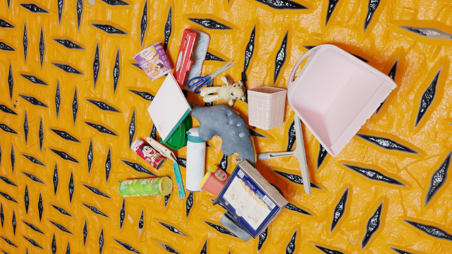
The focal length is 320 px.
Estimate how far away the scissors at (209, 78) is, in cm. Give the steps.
Edges: (193, 91), (232, 59)
Actual size parallel to the image plane ≈ 16.2 cm
Apparent size = √((232 − 193)² + (91 − 59)²) = 50 px
Distance = focal length × actual size ÷ apparent size = 320 × 16.2 ÷ 50 = 103.7 cm
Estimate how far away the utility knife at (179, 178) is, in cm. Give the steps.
Edges: (175, 162), (182, 199)
Actual size parallel to the image plane ≈ 14.3 cm
Apparent size = √((182 − 175)² + (199 − 162)²) = 38 px
Distance = focal length × actual size ÷ apparent size = 320 × 14.3 ÷ 38 = 120.4 cm
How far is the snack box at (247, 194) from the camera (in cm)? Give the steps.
Edges: (228, 177), (272, 220)
Actual size parallel to the image plane ≈ 19.0 cm
Apparent size = √((272 − 228)² + (220 − 177)²) = 62 px
Distance = focal length × actual size ÷ apparent size = 320 × 19.0 ÷ 62 = 98.1 cm
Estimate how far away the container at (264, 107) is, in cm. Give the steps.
Edges: (266, 85), (266, 129)
Actual size parallel to the image plane ≈ 13.0 cm
Apparent size = 129 − 85 = 44 px
Distance = focal length × actual size ÷ apparent size = 320 × 13.0 ÷ 44 = 94.5 cm
